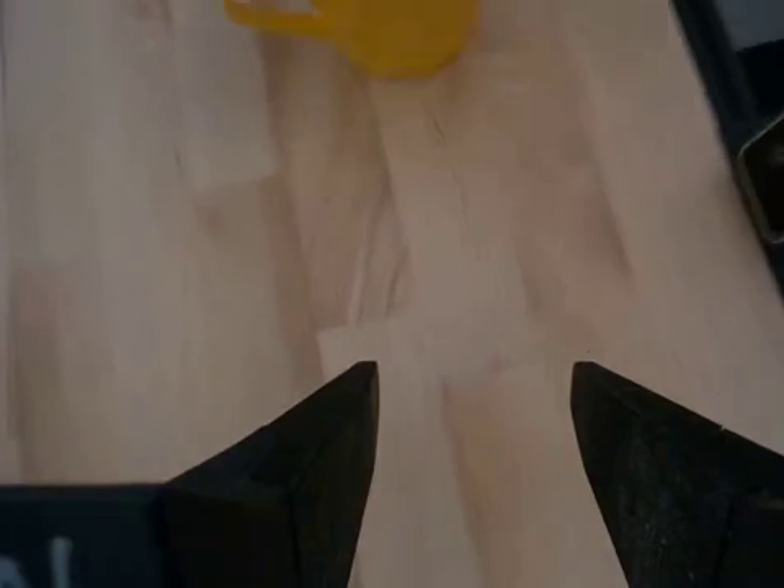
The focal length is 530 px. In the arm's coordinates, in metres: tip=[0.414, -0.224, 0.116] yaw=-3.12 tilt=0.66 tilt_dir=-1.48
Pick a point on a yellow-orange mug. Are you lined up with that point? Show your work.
Yellow-orange mug: at (402, 38)
Going straight down, the gripper lands at: (479, 429)
Gap right in the image ≈ -0.029 m
Gap up in the image ≈ 0.159 m
Image right, in the arm's axes = (cos(yaw), sin(yaw)) = (cos(-3.12), sin(-3.12)) = (-1.000, -0.022)
Image up, in the arm's axes = (-sin(yaw), cos(yaw)) = (0.022, -1.000)
Move = gap right × image right + gap up × image up = -0.029 × (-1.000, -0.022) + 0.159 × (0.022, -1.000) = (0.032, -0.158) m
New position = tip + move = (0.414, -0.224) + (0.032, -0.158) = (0.446, -0.382) m
Length of the move = √(0.032² + (-0.158)²) = 0.161 m
Lined up (within 0.02 m)? 0.161 ≥ 0.02, so no
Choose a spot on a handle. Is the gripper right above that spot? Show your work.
Handle: at (299, 23)
Going straight down, the gripper lands at: (479, 429)
Gap right in the image ≈ -0.071 m
Gap up in the image ≈ 0.162 m
Image right, in the arm's axes = (cos(yaw), sin(yaw)) = (cos(-3.12), sin(-3.12)) = (-1.000, -0.022)
Image up, in the arm's axes = (-sin(yaw), cos(yaw)) = (0.022, -1.000)
Move = gap right × image right + gap up × image up = -0.071 × (-1.000, -0.022) + 0.162 × (0.022, -1.000) = (0.075, -0.160) m
New position = tip + move = (0.414, -0.224) + (0.075, -0.160) = (0.489, -0.384) m
Length of the move = √(0.075² + (-0.160)²) = 0.177 m
Lined up (within 0.02 m)? 0.177 ≥ 0.02, so no
